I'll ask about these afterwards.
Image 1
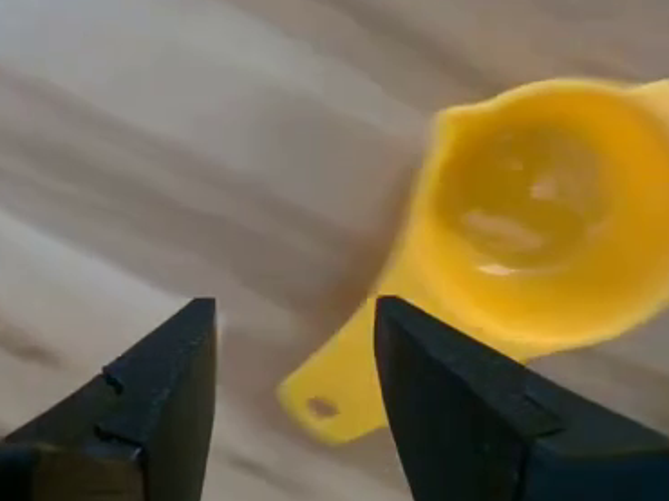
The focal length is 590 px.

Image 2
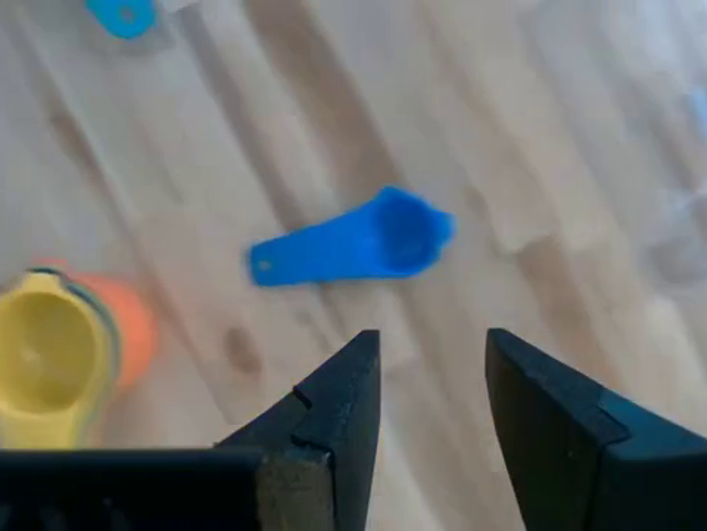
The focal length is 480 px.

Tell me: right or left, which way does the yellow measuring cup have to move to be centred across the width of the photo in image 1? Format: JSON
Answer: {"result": "left"}
